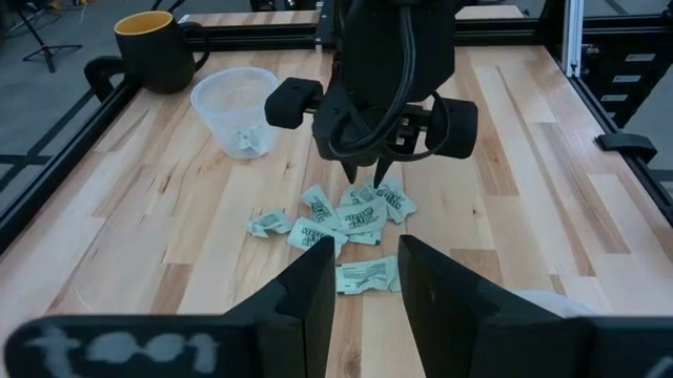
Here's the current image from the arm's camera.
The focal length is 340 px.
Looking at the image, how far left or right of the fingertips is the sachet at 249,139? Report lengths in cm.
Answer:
12.3 cm left
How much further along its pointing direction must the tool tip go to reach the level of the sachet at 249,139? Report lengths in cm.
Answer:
32.9 cm
